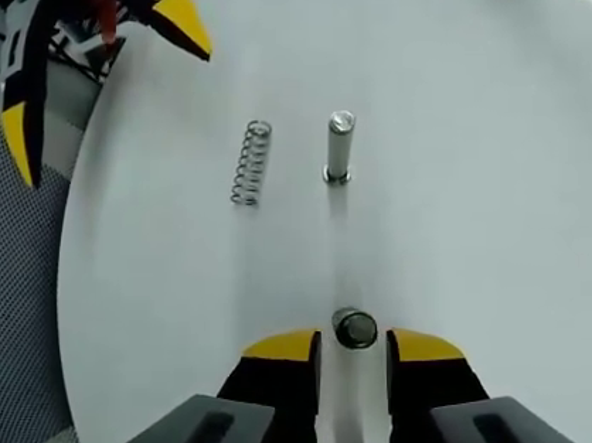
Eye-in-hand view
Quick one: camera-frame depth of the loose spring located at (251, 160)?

18.6 cm

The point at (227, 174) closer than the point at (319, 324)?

No

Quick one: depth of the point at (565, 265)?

14.6 cm

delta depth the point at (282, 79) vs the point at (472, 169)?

3.2 cm

